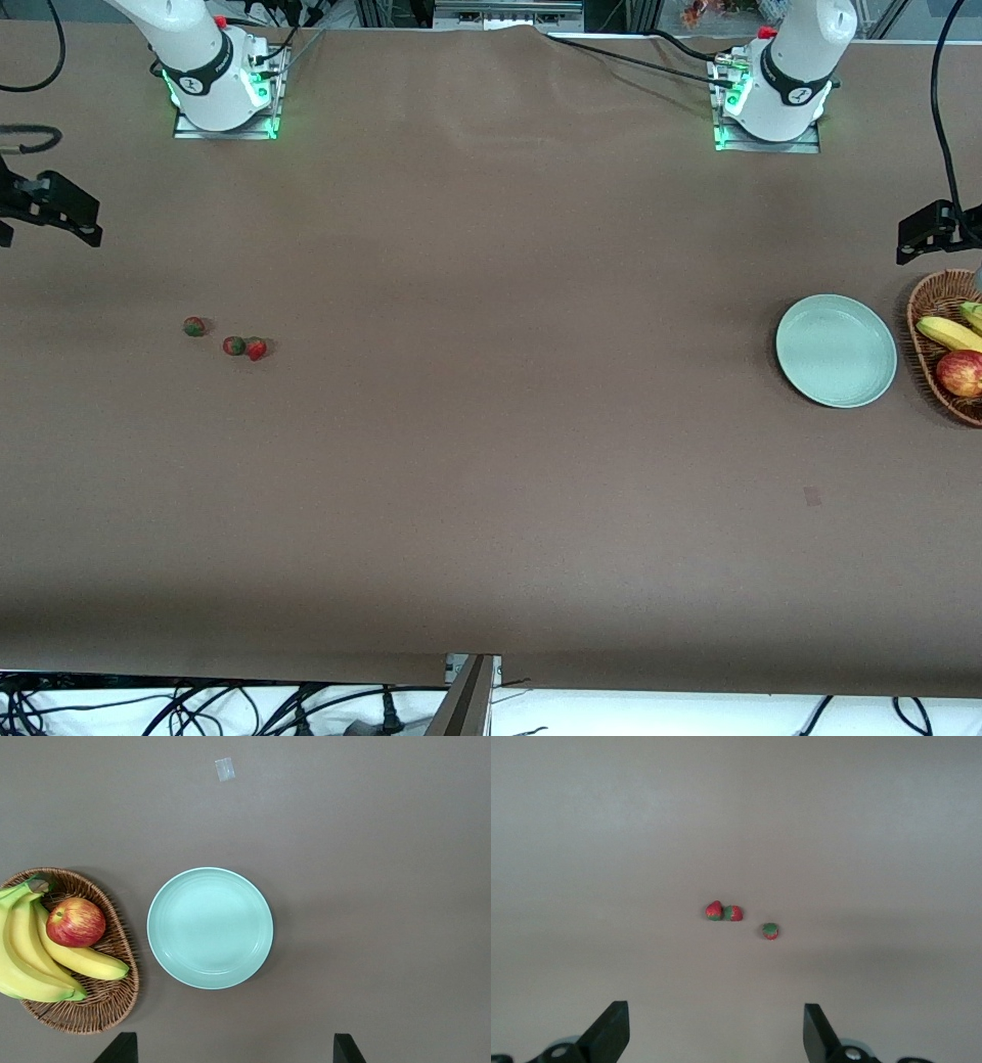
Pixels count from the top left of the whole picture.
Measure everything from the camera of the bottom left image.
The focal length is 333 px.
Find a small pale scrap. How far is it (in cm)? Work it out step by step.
Position in the image: (225, 769)
Edge pixels: (222, 758), (228, 780)
Size in pixels = √((228 - 222)² + (780 - 758)²) = 23 px
Physical size ≈ 3.2 cm
Depth = focal length · physical size / size in pixels = 333 · 3.2 / 23 = 46.3 cm
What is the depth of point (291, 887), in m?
0.531
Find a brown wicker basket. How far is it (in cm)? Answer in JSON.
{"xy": [93, 1018], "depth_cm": 55.6}
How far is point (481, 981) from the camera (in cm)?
56.6
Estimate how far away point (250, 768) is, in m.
0.493
